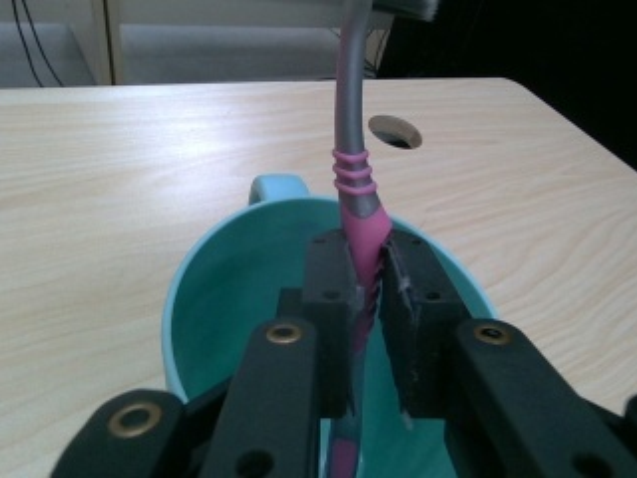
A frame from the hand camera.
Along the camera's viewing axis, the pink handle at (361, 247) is 10.0 centimetres out.
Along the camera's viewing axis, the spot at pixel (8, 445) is 15.5 centimetres out.
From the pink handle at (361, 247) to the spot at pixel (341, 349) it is 2.9 centimetres.
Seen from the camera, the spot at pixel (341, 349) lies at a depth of 7.8 centimetres.
